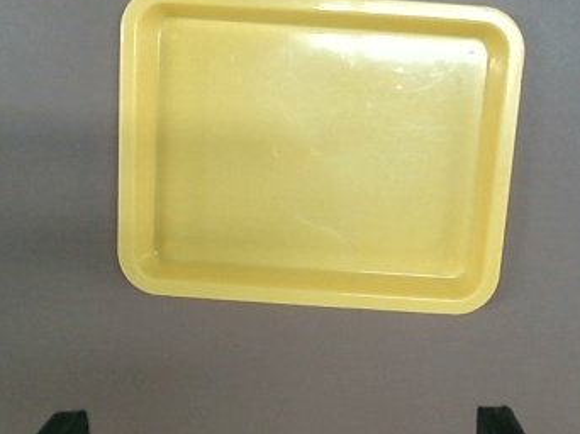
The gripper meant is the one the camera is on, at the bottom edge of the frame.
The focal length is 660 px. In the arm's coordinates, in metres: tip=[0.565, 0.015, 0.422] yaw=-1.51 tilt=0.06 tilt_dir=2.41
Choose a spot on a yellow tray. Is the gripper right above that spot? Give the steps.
Yellow tray: at (321, 150)
Spot straight below the gripper: (330, 173)
Offset right in the picture ≈ -0.008 m
Offset up in the picture ≈ 0.022 m
Picture right, in the arm's axes = (cos(yaw), sin(yaw)) = (cos(-1.51), sin(-1.51)) = (0.061, -0.998)
Picture up, in the arm's axes = (-sin(yaw), cos(yaw)) = (0.998, 0.061)
Move = offset right × picture right + offset up × picture up = -0.008 × (0.061, -0.998) + 0.022 × (0.998, 0.061) = (0.021, 0.009) m
Target = tip + move = (0.565, 0.015) + (0.021, 0.009) = (0.586, 0.024) m
Length of the move = √(0.021² + 0.009²) = 0.023 m
Lined up (within 0.02 m)? 0.023 ≥ 0.02, so no
